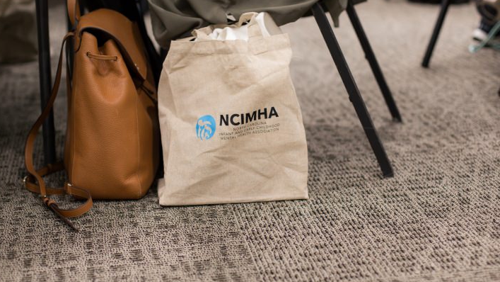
At what distance from the camera does the canvas tote bag at (230, 117) appear in feet?
6
Estimate the camera's range to the brown leather backpack at (102, 115). Use feet.
6
How far into the scene is the point at (17, 171), counting from the camera in feet?
7
What depth does the camera see the point at (124, 74) at in feet?
6
